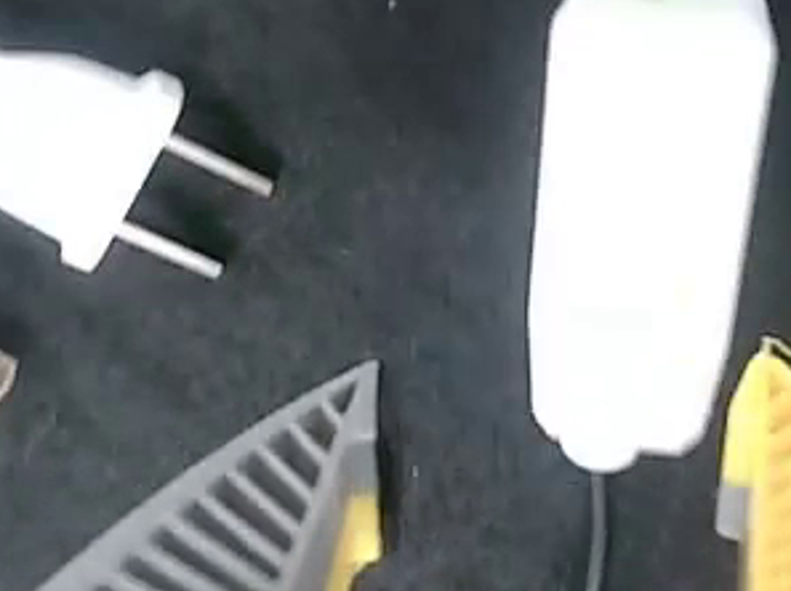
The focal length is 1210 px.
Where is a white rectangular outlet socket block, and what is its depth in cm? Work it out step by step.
Position in the image: (648, 182)
Edge pixels: (536, 209), (749, 226)
Span in the image = sqrt((749 - 536)^2 + (226 - 209)^2) = 214 px
Physical span: about 2.2 cm
Distance from the camera = focal length * physical span / span in the image = 1210 * 2.2 / 214 = 12.4 cm
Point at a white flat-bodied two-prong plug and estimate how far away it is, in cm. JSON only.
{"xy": [6, 126], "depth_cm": 13.4}
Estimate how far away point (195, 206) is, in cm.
15.5
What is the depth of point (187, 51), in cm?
14.9
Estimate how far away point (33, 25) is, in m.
0.15
